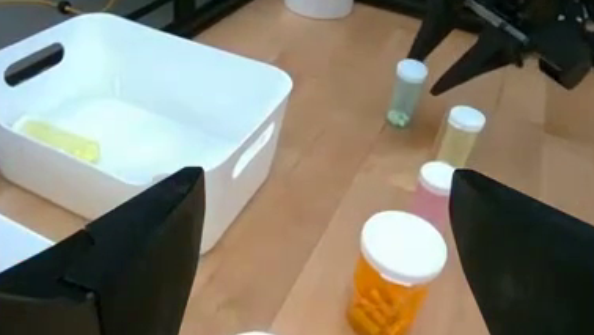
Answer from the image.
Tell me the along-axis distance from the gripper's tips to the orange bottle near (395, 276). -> 0.112 meters.
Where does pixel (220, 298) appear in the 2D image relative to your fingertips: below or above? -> Below.
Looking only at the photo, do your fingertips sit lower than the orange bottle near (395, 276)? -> No.
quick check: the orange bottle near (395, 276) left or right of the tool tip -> Right.
